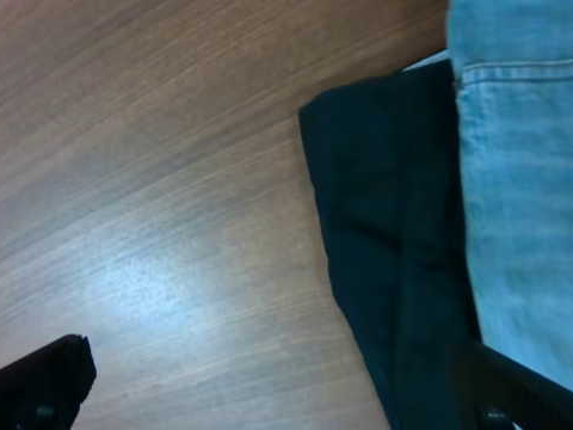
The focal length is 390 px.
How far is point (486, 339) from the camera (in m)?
0.184
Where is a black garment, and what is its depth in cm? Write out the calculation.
Pixel: (377, 124)
Endpoints: (329, 257), (463, 243)
Size in pixels = √((463 - 329)² + (257 - 243)²) = 135 px
Real size ≈ 7.4 cm
Distance from the camera = focal length × real size / size in pixels = 390 × 7.4 / 135 = 21.4 cm
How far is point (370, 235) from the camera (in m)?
0.218
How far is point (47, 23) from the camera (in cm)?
33.8
